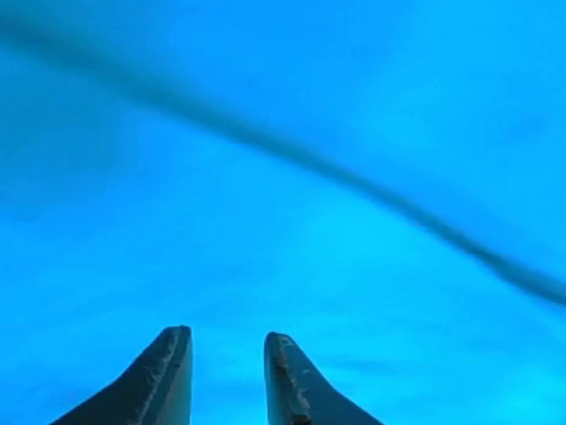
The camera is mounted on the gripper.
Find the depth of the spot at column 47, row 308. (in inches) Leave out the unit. 7.3
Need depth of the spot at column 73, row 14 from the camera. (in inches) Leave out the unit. 6.0
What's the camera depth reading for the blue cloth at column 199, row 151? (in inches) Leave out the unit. 7.3
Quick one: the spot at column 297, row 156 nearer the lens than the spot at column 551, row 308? yes
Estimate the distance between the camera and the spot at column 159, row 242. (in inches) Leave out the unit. 7.6
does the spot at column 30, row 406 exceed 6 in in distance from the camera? yes
